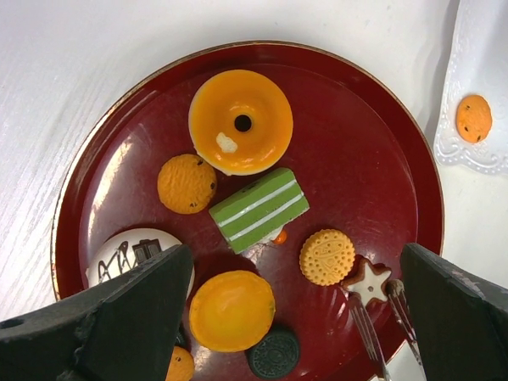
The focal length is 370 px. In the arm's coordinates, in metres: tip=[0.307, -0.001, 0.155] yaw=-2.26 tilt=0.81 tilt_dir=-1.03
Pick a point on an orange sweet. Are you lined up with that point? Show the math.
Orange sweet: pixel (232, 301)
Going straight down, the gripper lands at: (242, 211)
Gap right in the picture ≈ -0.008 m
Gap up in the picture ≈ -0.065 m
Picture right, in the arm's axes = (cos(yaw), sin(yaw)) = (cos(-2.26), sin(-2.26)) = (-0.636, -0.772)
Picture up, in the arm's axes = (-sin(yaw), cos(yaw)) = (0.772, -0.636)
Move = gap right × picture right + gap up × picture up = -0.008 × (-0.636, -0.772) + (-0.065) × (0.772, -0.636) = (-0.045, 0.048) m
Goal = tip + move = (0.307, -0.001) + (-0.045, 0.048) = (0.262, 0.047) m
Distance to move = √((-0.045)² + 0.048²) = 0.066 m
Lined up (within 0.02 m)? 0.066 ≥ 0.02, so no
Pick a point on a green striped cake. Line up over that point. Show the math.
Green striped cake: pixel (253, 214)
Going straight down, the gripper lands at: (242, 211)
Gap right in the picture ≈ 0.008 m
Gap up in the picture ≈ -0.003 m
Picture right, in the arm's axes = (cos(yaw), sin(yaw)) = (cos(-2.26), sin(-2.26)) = (-0.636, -0.772)
Picture up, in the arm's axes = (-sin(yaw), cos(yaw)) = (0.772, -0.636)
Move = gap right × picture right + gap up × picture up = 0.008 × (-0.636, -0.772) + (-0.003) × (0.772, -0.636) = (-0.007, -0.004) m
Goal = tip + move = (0.307, -0.001) + (-0.007, -0.004) = (0.300, -0.005) m
Distance to move = √((-0.007)² + (-0.004)²) = 0.008 m
Lined up before moving (within 0.02 m)? 0.008 < 0.02, so yes
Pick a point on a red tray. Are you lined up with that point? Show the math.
Red tray: pixel (358, 157)
Going straight down, the gripper lands at: (242, 211)
Gap right in the picture ≈ 0.105 m
Gap up in the picture ≈ 0.036 m
Picture right, in the arm's axes = (cos(yaw), sin(yaw)) = (cos(-2.26), sin(-2.26)) = (-0.636, -0.772)
Picture up, in the arm's axes = (-sin(yaw), cos(yaw)) = (0.772, -0.636)
Move = gap right × picture right + gap up × picture up = 0.105 × (-0.636, -0.772) + 0.036 × (0.772, -0.636) = (-0.039, -0.104) m
Goal = tip + move = (0.307, -0.001) + (-0.039, -0.104) = (0.268, -0.105) m
Distance to move = √((-0.039)² + (-0.104)²) = 0.111 m
Lined up (within 0.02 m)? 0.111 ≥ 0.02, so no
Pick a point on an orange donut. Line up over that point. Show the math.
Orange donut: pixel (240, 110)
Going straight down, the gripper lands at: (242, 211)
Gap right in the picture ≈ -0.001 m
Gap up in the picture ≈ 0.068 m
Picture right, in the arm's axes = (cos(yaw), sin(yaw)) = (cos(-2.26), sin(-2.26)) = (-0.636, -0.772)
Picture up, in the arm's axes = (-sin(yaw), cos(yaw)) = (0.772, -0.636)
Move = gap right × picture right + gap up × picture up = -0.001 × (-0.636, -0.772) + 0.068 × (0.772, -0.636) = (0.053, -0.042) m
Goal = tip + move = (0.307, -0.001) + (0.053, -0.042) = (0.360, -0.043) m
Distance to move = √(0.053² + (-0.042)²) = 0.068 m
Lined up before moving (within 0.02 m)? 0.068 ≥ 0.02, so no
